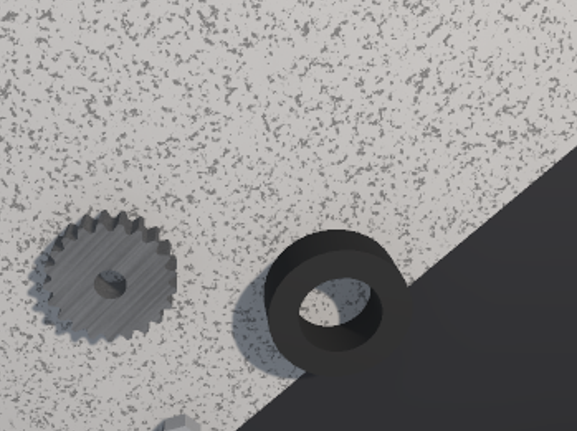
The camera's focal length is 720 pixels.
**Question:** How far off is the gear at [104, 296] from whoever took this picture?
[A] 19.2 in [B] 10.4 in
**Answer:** B

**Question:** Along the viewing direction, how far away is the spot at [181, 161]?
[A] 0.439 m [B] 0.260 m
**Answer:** B

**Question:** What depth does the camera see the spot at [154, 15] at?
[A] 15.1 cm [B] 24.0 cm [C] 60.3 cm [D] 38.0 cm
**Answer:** B

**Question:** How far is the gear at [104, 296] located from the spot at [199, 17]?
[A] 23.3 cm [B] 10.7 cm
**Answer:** B

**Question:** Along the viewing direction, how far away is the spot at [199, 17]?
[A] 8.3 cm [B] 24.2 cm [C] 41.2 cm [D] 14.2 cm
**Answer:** B

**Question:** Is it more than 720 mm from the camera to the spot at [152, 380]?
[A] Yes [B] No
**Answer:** B

